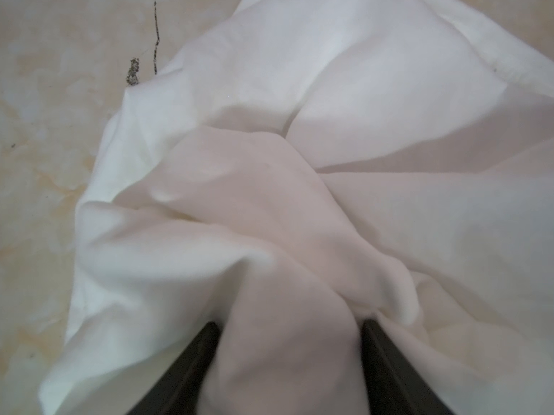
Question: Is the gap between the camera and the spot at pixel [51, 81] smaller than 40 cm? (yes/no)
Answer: Yes.

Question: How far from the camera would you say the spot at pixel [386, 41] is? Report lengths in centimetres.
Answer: 10.8 cm.

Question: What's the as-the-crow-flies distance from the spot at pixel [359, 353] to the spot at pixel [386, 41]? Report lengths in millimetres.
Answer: 124 mm.

